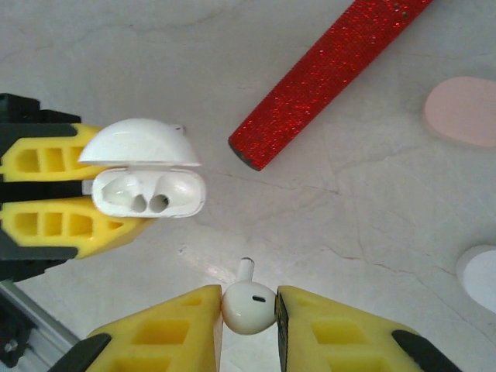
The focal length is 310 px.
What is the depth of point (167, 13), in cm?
30.6
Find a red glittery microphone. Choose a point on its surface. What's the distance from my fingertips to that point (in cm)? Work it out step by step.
Where the fingertips would meet: pixel (249, 301), depth ≈ 9.3 cm
Red glittery microphone: pixel (370, 23), depth ≈ 20.2 cm
Forward = object depth - fingertip depth = 20.2 - 9.3 = 10.9 cm
Right of the fingertips ≈ 8.3 cm
Down from the fingertips ≈ -14.5 cm
Straight-line distance = sqrt(forward^2 + right^2 + down^2) = sqrt(10.9^2 + 8.3^2 + (-14.5)^2) = 19.9 cm
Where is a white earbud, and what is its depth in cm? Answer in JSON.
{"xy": [249, 302], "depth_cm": 9.1}
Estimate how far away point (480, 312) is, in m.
0.214
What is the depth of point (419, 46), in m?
0.226
